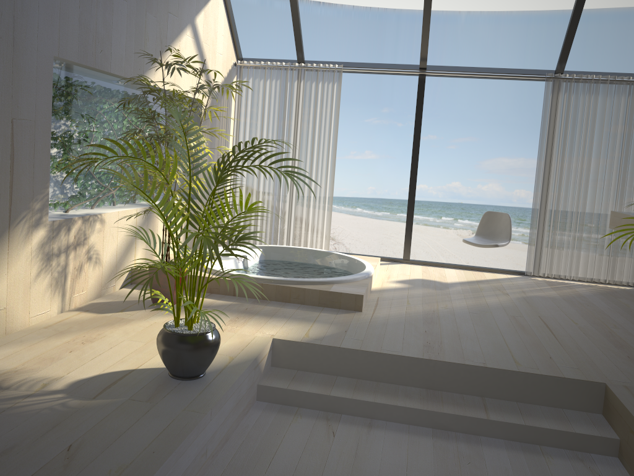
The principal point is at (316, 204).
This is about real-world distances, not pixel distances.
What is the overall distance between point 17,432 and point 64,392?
0.34 meters

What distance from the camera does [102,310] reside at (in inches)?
139

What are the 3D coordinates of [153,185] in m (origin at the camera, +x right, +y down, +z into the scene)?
(-0.71, -0.09, 2.36)

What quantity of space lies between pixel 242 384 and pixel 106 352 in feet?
2.42

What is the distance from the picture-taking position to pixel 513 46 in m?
15.2

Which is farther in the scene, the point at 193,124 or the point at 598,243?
the point at 598,243

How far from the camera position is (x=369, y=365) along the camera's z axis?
10.3 feet

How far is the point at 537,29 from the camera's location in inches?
590

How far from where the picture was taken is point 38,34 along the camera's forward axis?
9.98 feet

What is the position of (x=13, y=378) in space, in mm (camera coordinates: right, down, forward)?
(-1355, 774, 2451)

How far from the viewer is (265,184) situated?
20.2 ft

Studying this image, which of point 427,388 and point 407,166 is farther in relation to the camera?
point 407,166

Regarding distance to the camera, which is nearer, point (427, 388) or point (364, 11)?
point (427, 388)

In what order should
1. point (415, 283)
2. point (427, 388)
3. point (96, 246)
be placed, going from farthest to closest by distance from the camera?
point (415, 283) → point (96, 246) → point (427, 388)

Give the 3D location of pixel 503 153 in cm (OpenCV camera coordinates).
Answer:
(524, -145, 1544)

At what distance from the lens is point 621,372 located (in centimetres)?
310

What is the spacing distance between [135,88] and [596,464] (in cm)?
379

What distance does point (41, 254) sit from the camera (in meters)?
3.22

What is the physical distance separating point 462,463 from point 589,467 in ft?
1.99

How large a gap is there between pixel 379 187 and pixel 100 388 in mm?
14134

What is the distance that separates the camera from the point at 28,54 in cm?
298

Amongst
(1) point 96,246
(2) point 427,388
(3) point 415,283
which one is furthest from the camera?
(3) point 415,283

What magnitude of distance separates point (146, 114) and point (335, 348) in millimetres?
2005
